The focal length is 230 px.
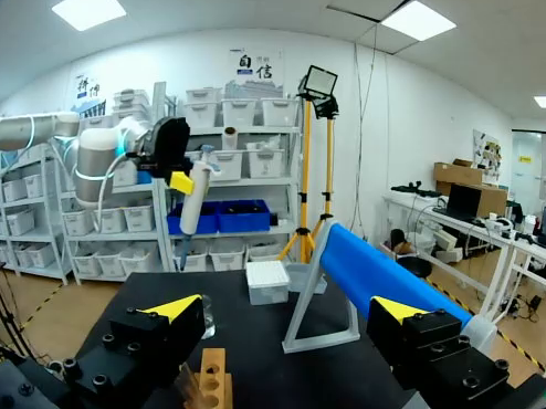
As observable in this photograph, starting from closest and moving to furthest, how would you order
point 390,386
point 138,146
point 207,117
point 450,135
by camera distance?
1. point 390,386
2. point 138,146
3. point 207,117
4. point 450,135

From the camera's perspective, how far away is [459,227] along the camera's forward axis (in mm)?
1333

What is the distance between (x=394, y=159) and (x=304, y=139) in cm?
151.3

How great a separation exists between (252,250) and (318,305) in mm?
1626

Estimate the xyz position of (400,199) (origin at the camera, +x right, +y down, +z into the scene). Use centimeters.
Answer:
(126.8, -6.4, 208.2)

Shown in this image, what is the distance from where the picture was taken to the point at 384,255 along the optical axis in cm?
22.6

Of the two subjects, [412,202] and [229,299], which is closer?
[229,299]

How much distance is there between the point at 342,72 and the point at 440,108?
169.2cm

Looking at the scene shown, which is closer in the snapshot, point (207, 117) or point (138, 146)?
point (138, 146)

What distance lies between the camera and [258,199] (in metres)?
2.40

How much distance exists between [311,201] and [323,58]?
1665 mm

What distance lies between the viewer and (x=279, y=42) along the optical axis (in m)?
2.13

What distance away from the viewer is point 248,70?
2.14 meters

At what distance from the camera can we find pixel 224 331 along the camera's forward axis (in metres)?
0.46

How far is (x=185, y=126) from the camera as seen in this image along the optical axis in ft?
1.28

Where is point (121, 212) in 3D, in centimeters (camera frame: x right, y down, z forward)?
(-137.2, 5.3, 178.0)

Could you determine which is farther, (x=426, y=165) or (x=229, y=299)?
(x=426, y=165)

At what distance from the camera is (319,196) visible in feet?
8.14

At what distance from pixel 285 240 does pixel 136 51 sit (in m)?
2.77

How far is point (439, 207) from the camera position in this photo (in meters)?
1.72

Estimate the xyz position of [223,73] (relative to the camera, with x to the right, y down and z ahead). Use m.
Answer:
(-0.524, -1.358, 2.112)

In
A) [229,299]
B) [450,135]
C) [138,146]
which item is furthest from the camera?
[450,135]

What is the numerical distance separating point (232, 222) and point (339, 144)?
4.751 ft
